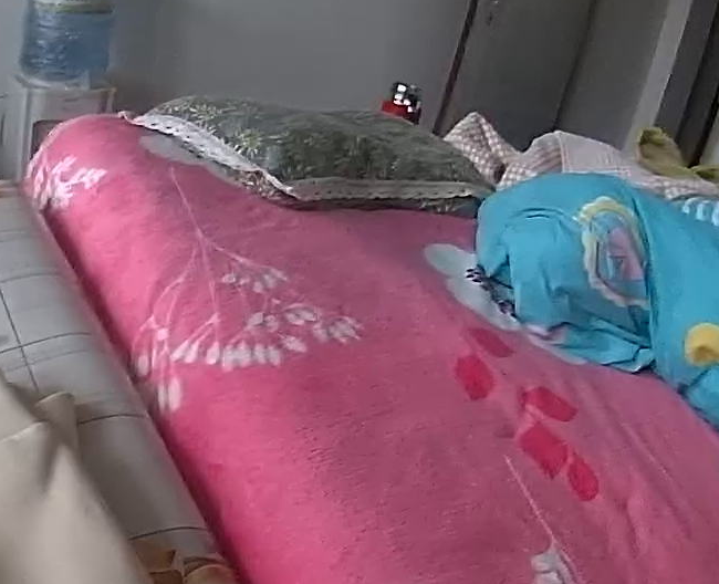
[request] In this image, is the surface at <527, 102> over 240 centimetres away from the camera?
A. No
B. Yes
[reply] B
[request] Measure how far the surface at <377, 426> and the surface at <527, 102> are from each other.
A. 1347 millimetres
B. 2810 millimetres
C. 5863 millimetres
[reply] B
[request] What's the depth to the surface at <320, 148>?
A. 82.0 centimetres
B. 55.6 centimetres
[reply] A
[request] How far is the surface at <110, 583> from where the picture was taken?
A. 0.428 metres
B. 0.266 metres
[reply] B
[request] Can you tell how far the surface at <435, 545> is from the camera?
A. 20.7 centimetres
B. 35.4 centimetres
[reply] B
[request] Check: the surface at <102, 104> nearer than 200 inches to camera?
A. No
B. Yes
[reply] B
